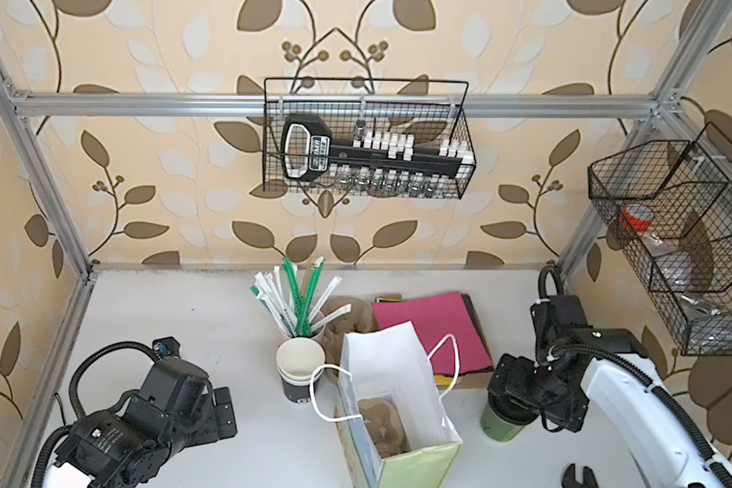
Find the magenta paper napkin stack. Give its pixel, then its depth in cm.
(448, 326), 105.4 cm
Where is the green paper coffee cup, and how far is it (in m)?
(498, 428), 0.878 m
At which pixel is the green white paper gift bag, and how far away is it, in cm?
(399, 444), 90.0 cm
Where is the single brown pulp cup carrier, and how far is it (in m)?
(380, 416), 0.955 m
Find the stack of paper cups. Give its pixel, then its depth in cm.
(298, 358), 91.7 cm
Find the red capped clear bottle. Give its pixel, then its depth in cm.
(637, 218), 89.2 cm
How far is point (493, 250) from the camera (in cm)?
122.6
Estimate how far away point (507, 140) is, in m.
0.999
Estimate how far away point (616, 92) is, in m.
0.928
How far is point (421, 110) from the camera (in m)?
0.918
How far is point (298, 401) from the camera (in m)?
0.978
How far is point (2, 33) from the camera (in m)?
0.859
